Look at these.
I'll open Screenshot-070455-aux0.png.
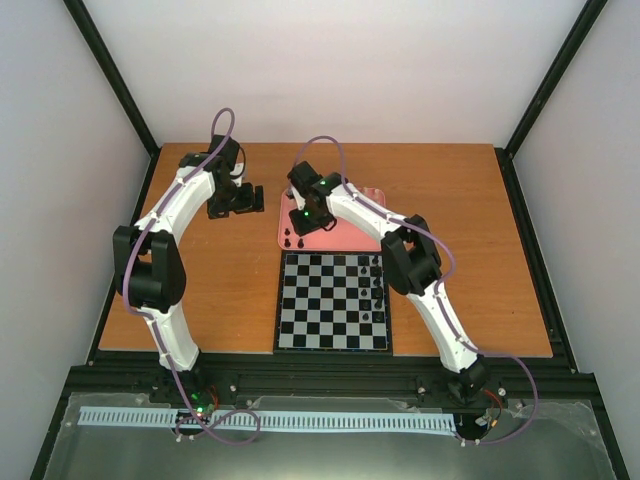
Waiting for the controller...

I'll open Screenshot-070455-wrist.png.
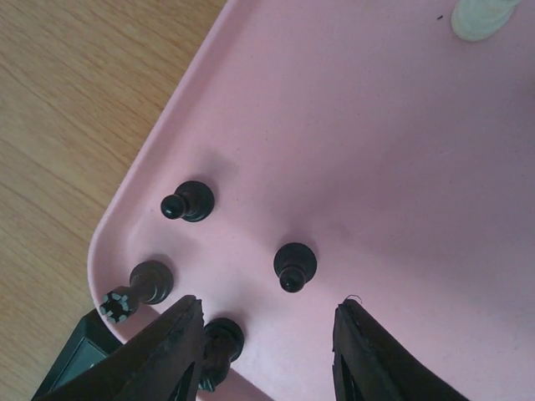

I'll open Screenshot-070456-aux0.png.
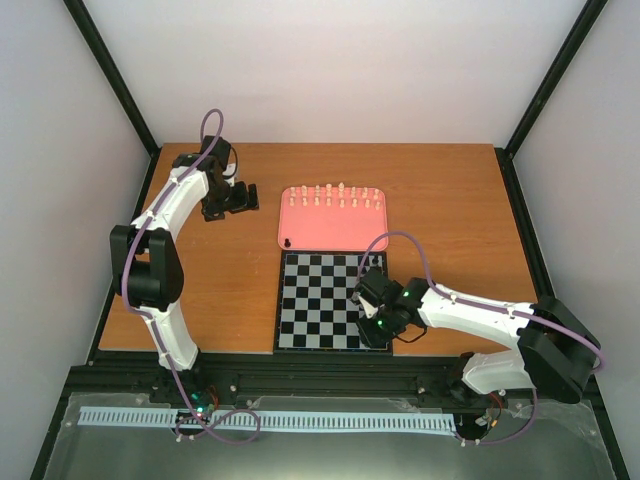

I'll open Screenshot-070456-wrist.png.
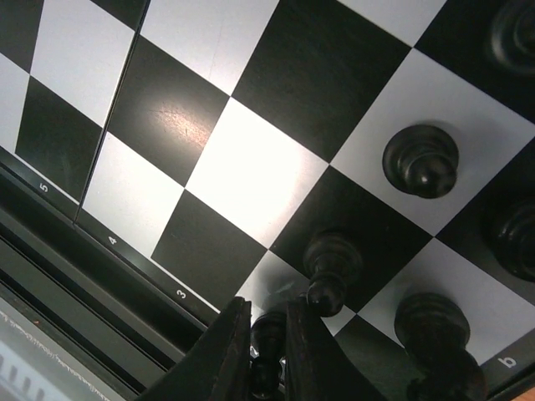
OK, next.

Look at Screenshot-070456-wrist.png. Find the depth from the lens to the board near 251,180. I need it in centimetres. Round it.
about 9 centimetres

